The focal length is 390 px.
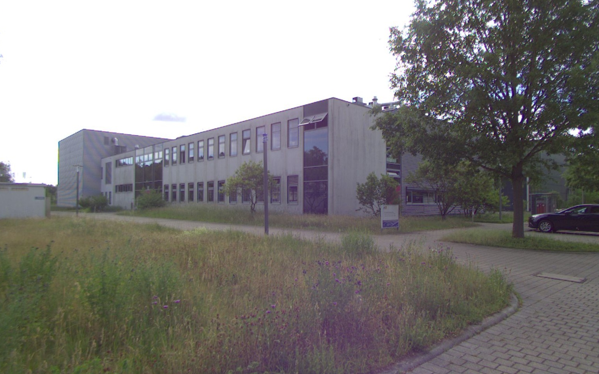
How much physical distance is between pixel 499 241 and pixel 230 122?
25.3 meters

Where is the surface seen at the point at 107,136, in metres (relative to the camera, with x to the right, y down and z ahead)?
(-30.90, -7.85, 61.75)

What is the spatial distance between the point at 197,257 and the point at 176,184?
1387 inches

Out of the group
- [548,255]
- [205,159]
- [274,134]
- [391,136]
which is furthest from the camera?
[205,159]

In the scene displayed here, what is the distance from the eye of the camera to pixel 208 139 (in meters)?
36.8

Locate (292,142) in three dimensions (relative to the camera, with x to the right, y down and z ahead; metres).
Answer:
(-0.56, -3.10, 28.14)

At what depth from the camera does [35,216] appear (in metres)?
23.0

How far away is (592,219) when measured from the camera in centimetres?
1833

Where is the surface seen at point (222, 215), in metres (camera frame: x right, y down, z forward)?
(-5.26, 1.88, 26.33)

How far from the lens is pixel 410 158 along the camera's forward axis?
31625 millimetres

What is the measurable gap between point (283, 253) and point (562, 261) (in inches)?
285

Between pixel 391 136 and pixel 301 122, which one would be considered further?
pixel 301 122

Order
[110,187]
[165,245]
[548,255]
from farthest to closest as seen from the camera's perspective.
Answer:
[110,187]
[548,255]
[165,245]

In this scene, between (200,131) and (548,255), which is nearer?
(548,255)

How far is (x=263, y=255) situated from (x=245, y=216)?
17.1 m

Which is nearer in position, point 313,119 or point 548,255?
point 548,255

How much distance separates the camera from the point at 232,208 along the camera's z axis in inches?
1078

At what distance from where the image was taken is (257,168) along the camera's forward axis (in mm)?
26313

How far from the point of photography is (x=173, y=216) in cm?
3016

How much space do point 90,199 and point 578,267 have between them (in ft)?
171

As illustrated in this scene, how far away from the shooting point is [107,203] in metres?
57.8

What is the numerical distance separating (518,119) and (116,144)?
57.5 m

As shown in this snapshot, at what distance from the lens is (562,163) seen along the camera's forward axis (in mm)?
13382
